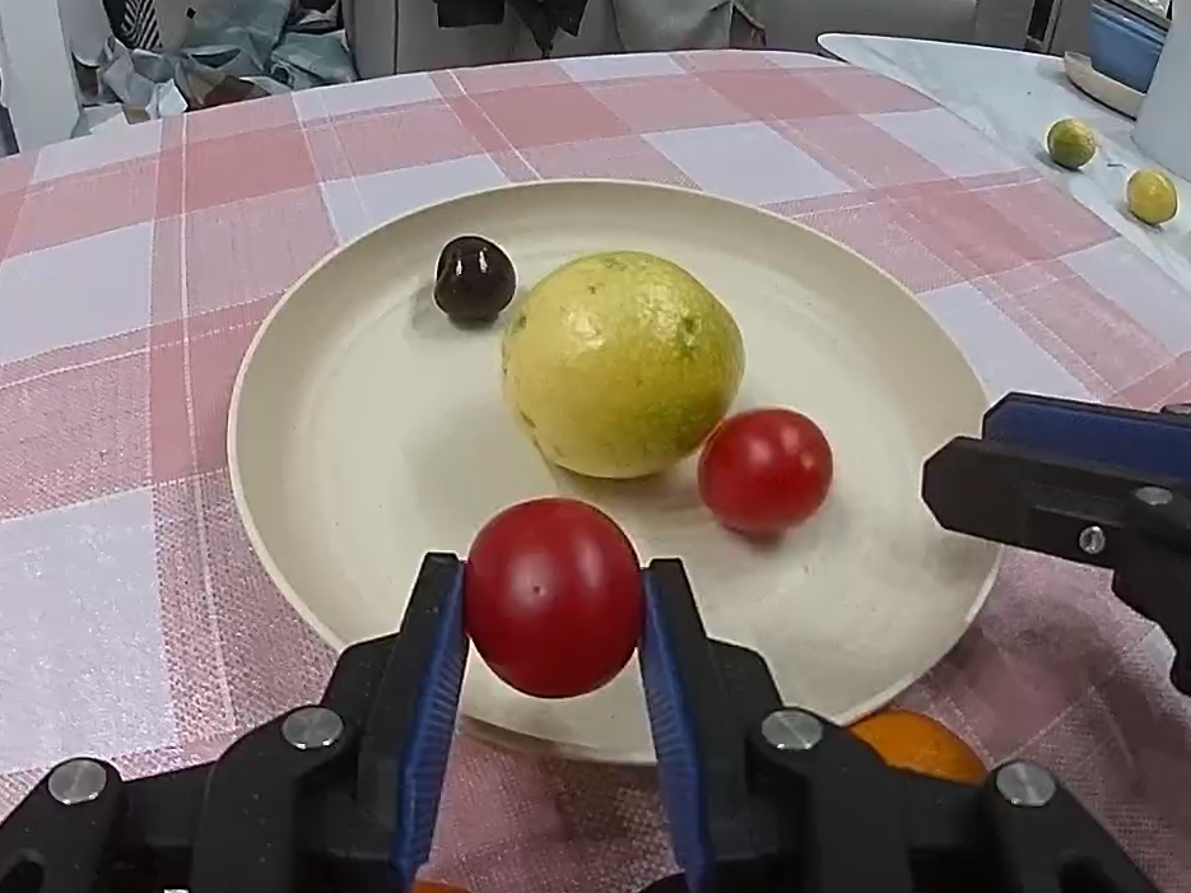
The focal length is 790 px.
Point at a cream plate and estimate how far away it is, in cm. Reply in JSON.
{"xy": [345, 470], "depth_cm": 19.2}
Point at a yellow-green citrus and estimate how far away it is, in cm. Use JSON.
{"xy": [622, 364], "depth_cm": 16.6}
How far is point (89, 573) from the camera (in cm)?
16.7
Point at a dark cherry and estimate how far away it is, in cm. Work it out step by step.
Pixel: (475, 282)
Opposite edges: (466, 328), (483, 238)
Size in pixels = √((483 - 466)² + (328 - 238)²) = 92 px
True size ≈ 2.7 cm
Depth = focal length × true size / size in pixels = 790 × 2.7 / 92 = 23.2 cm
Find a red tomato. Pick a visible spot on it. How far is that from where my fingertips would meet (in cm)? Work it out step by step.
Where the fingertips would meet: at (551, 581), depth ≈ 13.1 cm
Red tomato: at (766, 470), depth ≈ 16.6 cm
Ahead = object depth - fingertip depth = 16.6 - 13.1 = 3.5 cm
Right of the fingertips ≈ 4.7 cm
Down from the fingertips ≈ -1.4 cm
Total distance = √(ahead² + right² + down²) = √(3.5² + 4.7² + (-1.4)²) = 6.0 cm
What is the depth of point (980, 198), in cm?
34.4
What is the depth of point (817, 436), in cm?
17.0
